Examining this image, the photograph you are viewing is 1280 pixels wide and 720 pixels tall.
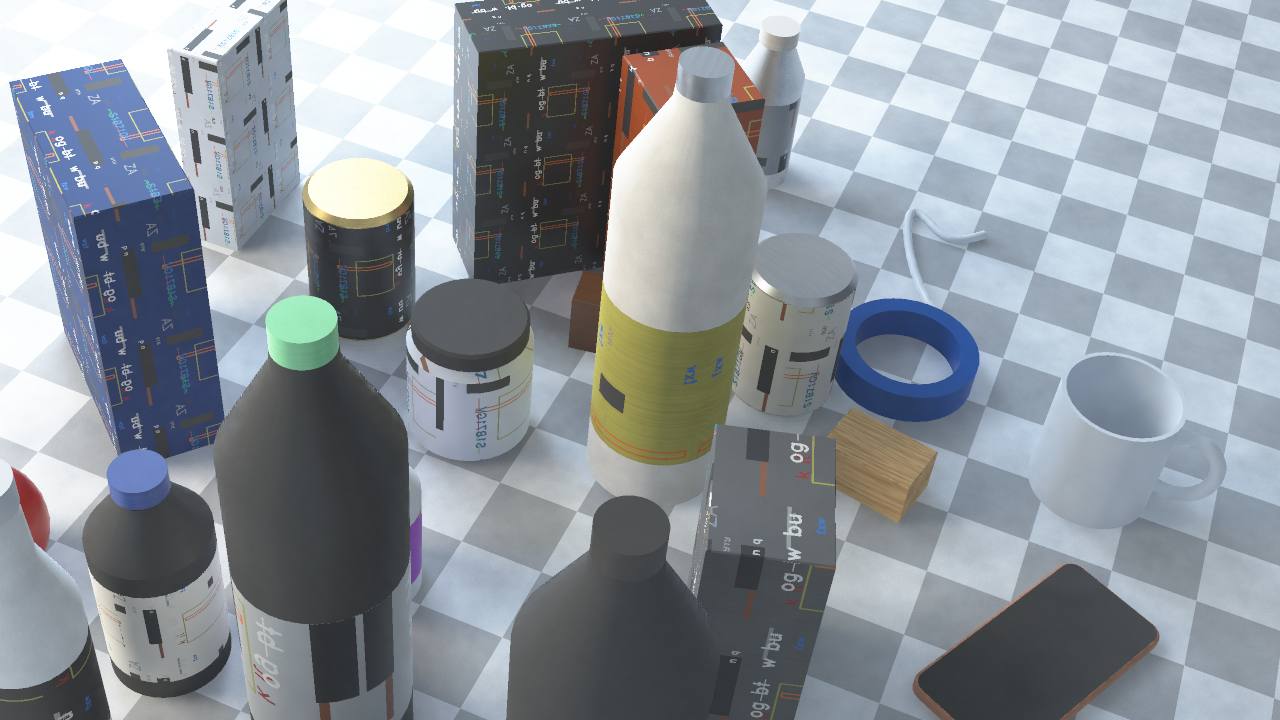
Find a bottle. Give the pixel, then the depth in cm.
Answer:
(317, 529), 70.4 cm

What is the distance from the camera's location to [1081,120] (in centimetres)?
139.3

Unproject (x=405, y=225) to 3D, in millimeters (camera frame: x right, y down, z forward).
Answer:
(-157, -90, 1062)

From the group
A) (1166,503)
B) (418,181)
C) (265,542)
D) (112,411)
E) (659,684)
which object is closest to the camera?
(659,684)

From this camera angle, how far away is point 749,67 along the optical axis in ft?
4.00

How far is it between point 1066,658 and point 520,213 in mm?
477

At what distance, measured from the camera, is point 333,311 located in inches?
26.77

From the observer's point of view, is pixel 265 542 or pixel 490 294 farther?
pixel 490 294

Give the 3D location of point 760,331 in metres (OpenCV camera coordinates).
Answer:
(0.080, -0.019, 1.049)

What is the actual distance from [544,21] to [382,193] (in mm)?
157

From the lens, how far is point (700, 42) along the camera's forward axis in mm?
1078

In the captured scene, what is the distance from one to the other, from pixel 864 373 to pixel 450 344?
0.30m

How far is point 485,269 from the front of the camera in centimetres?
115.4

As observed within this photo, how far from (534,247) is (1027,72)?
545 millimetres

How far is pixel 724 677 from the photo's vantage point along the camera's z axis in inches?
34.19

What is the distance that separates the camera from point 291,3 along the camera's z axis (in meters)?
1.42

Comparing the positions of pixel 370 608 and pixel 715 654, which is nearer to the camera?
pixel 715 654

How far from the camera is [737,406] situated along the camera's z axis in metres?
1.10
